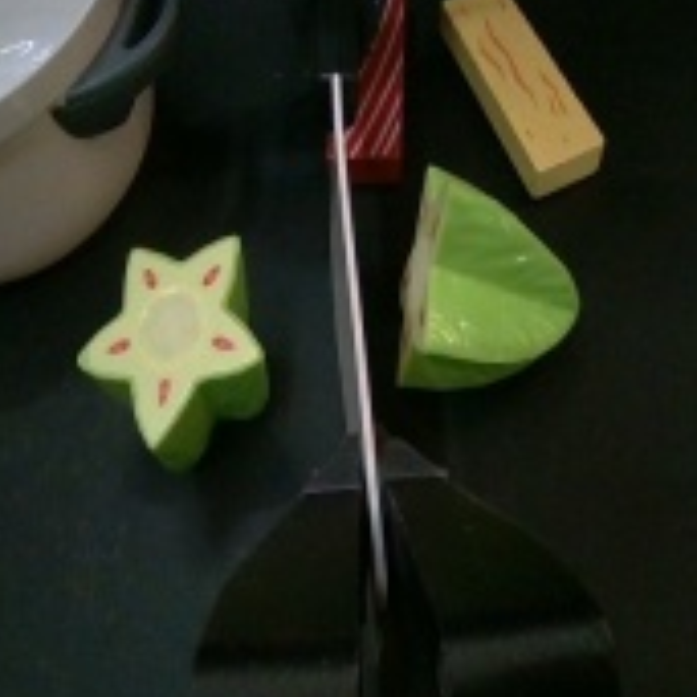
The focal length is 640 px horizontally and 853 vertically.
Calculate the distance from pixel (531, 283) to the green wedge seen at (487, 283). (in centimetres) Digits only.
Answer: 1
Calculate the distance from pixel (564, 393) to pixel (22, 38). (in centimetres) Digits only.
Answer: 21
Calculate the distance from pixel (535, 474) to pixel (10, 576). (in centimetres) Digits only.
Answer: 14
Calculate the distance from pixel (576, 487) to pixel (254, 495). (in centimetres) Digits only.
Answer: 9
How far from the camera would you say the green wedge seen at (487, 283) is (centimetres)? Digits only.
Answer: 16
